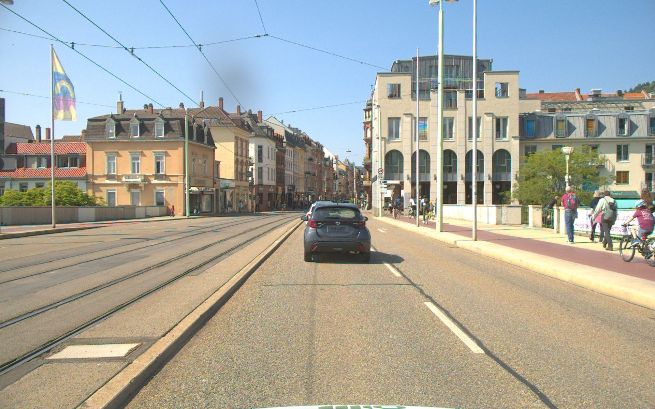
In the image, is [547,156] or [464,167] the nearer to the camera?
[547,156]

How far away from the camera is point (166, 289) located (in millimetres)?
9142

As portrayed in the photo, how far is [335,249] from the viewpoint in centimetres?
1383

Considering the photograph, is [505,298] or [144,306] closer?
[144,306]

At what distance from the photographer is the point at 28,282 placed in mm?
10256

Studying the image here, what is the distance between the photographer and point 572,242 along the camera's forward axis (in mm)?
18241

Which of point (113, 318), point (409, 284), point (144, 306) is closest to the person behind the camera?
point (113, 318)

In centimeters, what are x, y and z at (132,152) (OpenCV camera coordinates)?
(-2243, -523, 6153)

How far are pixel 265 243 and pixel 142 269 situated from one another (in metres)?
7.82

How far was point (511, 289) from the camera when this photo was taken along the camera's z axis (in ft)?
33.1

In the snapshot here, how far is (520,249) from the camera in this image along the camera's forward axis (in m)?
16.0

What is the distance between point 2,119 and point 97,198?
3776 centimetres

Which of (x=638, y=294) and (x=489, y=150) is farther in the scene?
(x=489, y=150)

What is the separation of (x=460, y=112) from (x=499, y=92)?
32.2 ft

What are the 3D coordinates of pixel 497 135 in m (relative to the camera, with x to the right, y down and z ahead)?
(17.88, -6.80, 59.96)

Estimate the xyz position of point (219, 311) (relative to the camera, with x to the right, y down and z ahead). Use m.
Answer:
(-1.60, 1.49, 7.79)

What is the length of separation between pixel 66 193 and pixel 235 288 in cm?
4689

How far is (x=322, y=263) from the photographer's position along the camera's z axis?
1389cm

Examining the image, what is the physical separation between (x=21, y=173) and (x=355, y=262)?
60980mm

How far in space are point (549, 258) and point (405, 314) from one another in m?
7.62

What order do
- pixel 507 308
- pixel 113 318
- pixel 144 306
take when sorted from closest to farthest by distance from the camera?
1. pixel 113 318
2. pixel 144 306
3. pixel 507 308

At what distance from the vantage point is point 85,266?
42.1ft

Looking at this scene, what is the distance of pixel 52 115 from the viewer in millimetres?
31198
